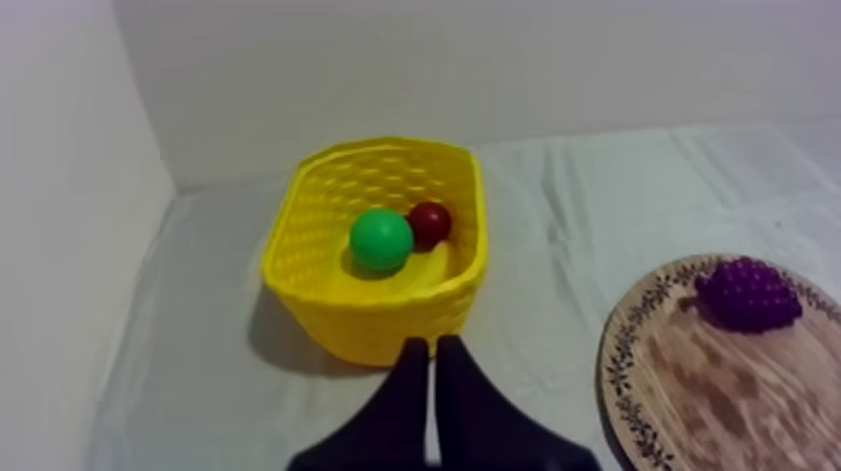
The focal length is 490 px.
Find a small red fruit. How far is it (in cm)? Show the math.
Pixel: (429, 223)
Endpoints: (425, 202), (436, 245)
Span in the image = sqrt((436 - 425)^2 + (245 - 202)^2) = 44 px
Real span ≈ 4.8 cm
Depth = focal length * real span / span in the image = 490 * 4.8 / 44 = 53.5 cm
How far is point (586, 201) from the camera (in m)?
0.575
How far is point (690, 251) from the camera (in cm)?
48.8
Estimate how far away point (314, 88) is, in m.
0.639
